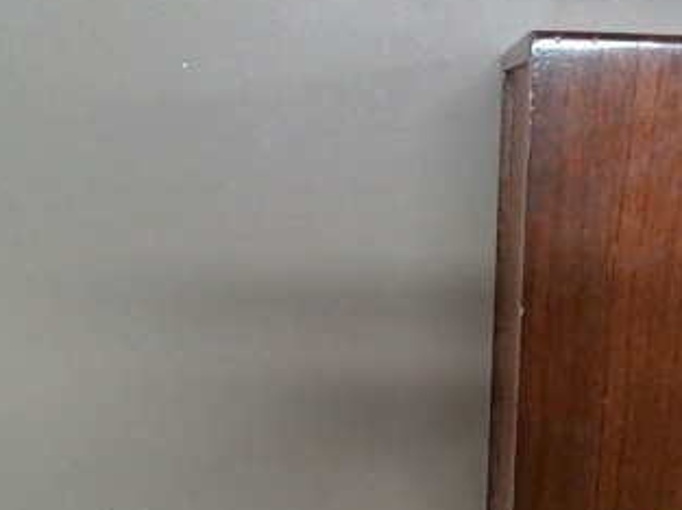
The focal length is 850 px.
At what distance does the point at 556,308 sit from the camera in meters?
0.34

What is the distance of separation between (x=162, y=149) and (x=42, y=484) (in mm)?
250

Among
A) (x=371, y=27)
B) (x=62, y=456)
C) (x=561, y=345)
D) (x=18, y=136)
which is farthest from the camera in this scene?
(x=62, y=456)

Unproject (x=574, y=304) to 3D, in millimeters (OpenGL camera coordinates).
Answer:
(96, -20, -339)

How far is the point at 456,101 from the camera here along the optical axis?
53.4 centimetres

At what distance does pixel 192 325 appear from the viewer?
1.907 ft

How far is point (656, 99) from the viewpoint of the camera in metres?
0.32

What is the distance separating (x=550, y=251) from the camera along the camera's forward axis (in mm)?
337

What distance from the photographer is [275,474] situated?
59.4 centimetres

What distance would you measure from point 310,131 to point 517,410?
261 millimetres

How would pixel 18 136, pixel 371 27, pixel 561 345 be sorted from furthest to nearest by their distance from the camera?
pixel 18 136 → pixel 371 27 → pixel 561 345

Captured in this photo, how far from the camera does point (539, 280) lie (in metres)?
0.34

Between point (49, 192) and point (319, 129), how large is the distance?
18.2cm

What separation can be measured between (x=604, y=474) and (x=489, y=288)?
8.40 inches

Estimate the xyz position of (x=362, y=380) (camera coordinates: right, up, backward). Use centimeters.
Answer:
(1.6, -8.4, -57.4)

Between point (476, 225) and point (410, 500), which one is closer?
point (476, 225)

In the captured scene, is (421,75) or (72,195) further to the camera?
(72,195)

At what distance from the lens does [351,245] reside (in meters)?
0.56

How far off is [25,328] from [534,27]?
0.39 metres

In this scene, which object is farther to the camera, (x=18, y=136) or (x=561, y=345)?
(x=18, y=136)

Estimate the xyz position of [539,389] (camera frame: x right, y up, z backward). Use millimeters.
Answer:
(83, -56, -348)

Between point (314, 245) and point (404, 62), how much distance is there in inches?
5.19

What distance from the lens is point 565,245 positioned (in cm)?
33.6
